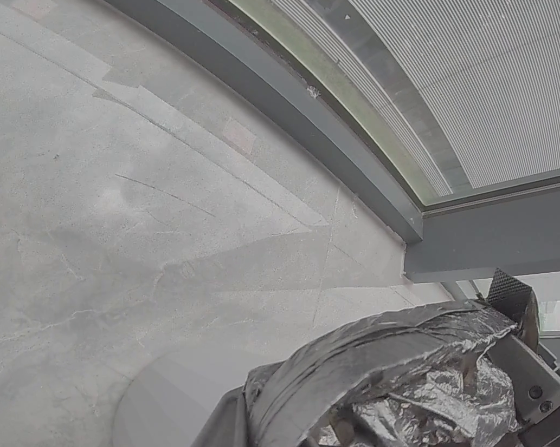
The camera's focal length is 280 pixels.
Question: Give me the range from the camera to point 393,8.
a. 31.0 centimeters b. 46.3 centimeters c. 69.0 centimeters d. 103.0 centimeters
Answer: a

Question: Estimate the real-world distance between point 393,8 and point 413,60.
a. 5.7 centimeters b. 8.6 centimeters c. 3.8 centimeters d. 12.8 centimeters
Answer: b

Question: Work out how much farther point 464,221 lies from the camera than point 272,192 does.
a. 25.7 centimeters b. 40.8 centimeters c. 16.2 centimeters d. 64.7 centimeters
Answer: c

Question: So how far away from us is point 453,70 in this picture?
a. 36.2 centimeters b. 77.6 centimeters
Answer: a

